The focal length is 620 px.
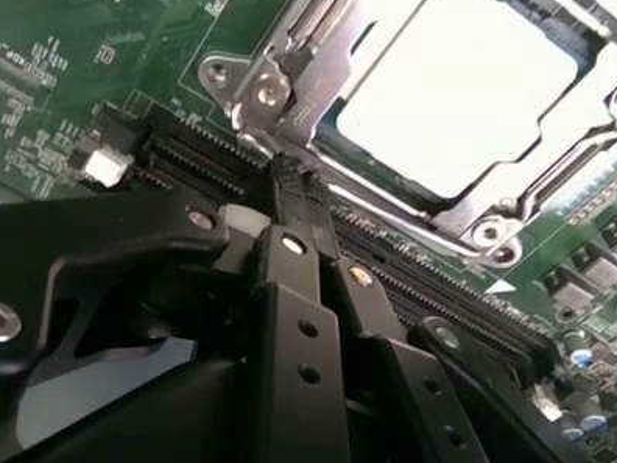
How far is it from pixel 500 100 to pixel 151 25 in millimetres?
82

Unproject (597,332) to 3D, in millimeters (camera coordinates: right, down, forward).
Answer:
(88, 31, 197)

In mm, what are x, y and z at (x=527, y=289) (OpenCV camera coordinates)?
(63, 17, 187)

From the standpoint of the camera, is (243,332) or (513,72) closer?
(243,332)

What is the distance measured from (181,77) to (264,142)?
0.085 feet

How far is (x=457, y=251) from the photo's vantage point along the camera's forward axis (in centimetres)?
17.5

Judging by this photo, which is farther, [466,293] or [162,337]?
[466,293]

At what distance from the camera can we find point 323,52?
0.140 meters

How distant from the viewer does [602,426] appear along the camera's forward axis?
8.76 inches

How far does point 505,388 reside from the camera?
112 millimetres

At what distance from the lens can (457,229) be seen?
0.168 meters

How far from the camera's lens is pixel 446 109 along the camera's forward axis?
14.7cm

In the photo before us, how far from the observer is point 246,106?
0.491 ft

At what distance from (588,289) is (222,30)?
0.404ft

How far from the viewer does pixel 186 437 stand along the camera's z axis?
2.81 inches

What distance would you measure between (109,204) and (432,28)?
0.262 ft

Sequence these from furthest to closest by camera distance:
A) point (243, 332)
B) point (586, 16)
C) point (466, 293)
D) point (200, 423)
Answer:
point (466, 293) → point (586, 16) → point (243, 332) → point (200, 423)

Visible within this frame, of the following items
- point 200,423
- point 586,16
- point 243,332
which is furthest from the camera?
point 586,16

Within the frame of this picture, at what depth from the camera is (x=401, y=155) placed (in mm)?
153

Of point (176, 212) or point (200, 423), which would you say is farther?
point (176, 212)

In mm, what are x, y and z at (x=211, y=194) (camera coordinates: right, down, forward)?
(-26, -10, 166)

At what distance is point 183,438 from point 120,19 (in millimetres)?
107

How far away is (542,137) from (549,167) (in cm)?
1.0
